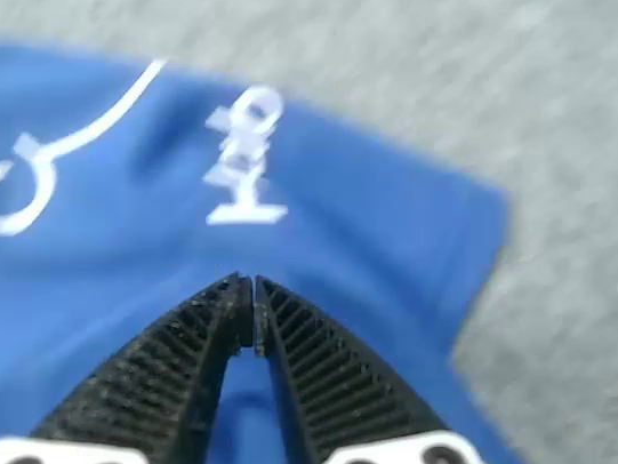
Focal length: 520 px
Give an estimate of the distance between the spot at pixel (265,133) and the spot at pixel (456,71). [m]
The distance from the spot at pixel (265,133) to the spot at pixel (456,71) is 0.073 m.
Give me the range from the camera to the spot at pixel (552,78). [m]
From the viewpoint of this photo, the spot at pixel (552,78) is 0.192 m away.
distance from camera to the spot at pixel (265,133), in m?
The camera is separated from the spot at pixel (265,133) by 0.182 m.
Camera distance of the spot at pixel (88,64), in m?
In this image, the depth of the spot at pixel (88,64) is roughly 0.181 m.
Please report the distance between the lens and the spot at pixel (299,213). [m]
The picture puts the spot at pixel (299,213) at a depth of 0.178 m.
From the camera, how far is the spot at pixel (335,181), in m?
The spot at pixel (335,181) has a depth from the camera of 0.181 m.
